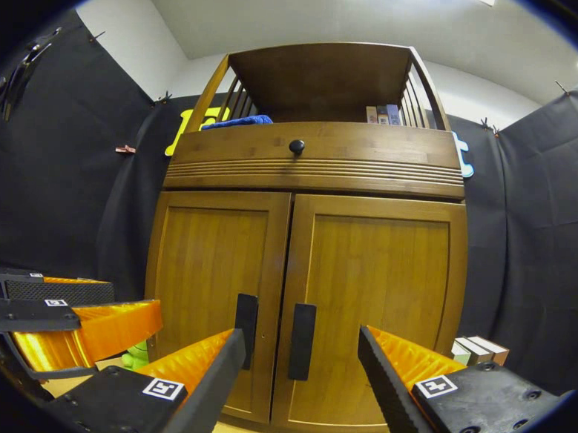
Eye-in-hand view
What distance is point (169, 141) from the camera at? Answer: approximately 987 millimeters
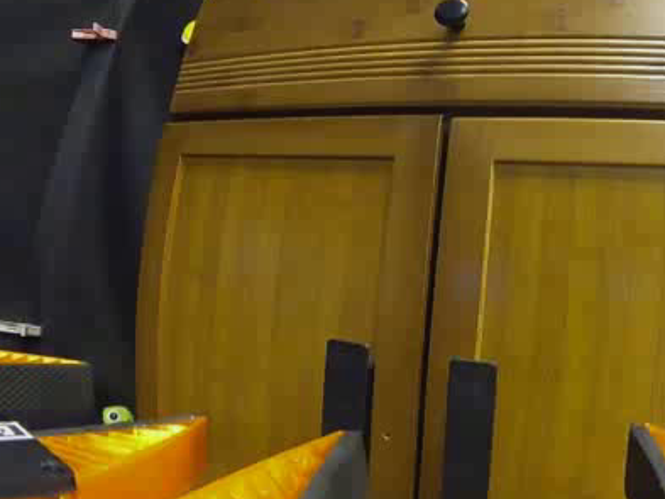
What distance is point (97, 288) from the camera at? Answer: approximately 1094 millimeters
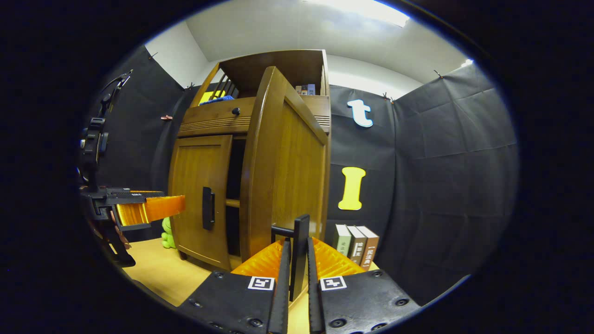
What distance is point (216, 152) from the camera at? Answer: approximately 411 millimeters
